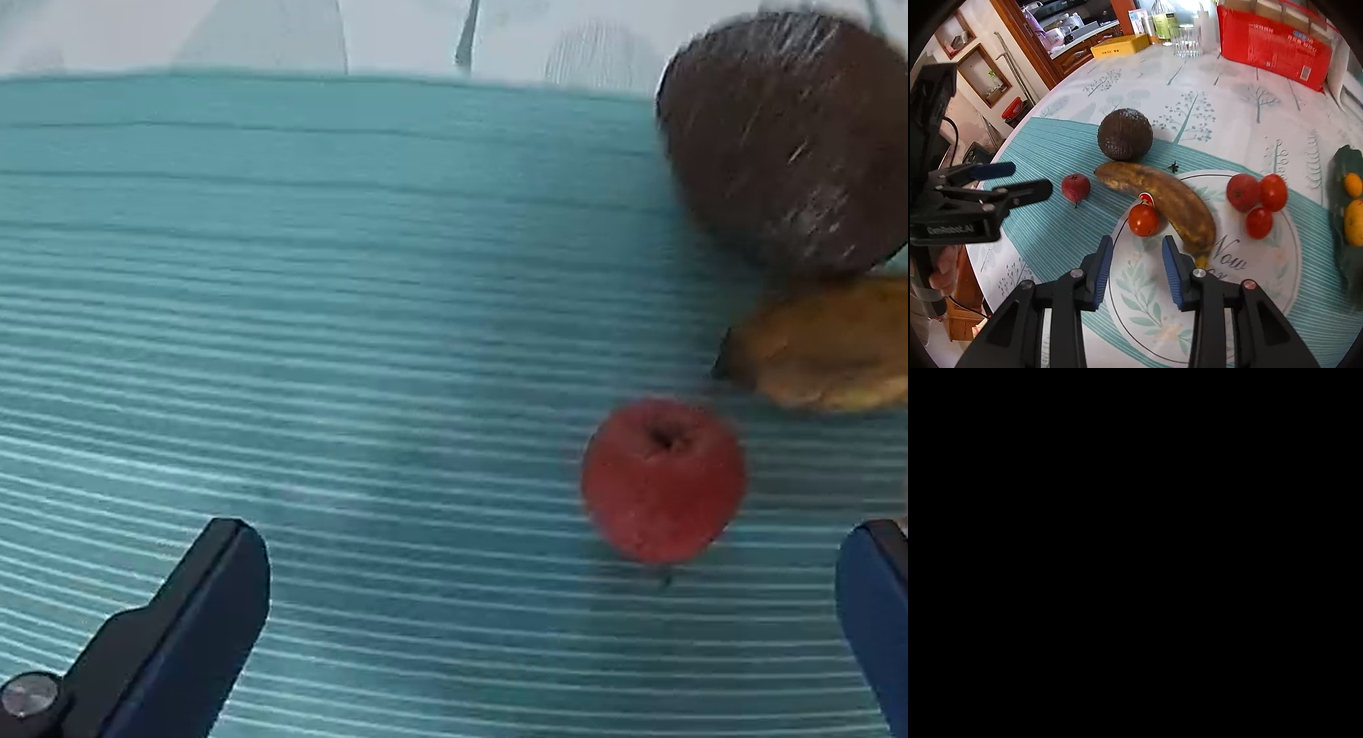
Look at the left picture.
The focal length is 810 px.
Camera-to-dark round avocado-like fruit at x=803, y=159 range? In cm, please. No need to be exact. 14 cm.
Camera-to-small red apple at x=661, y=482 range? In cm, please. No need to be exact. 15 cm.
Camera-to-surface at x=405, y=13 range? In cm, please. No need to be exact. 22 cm.
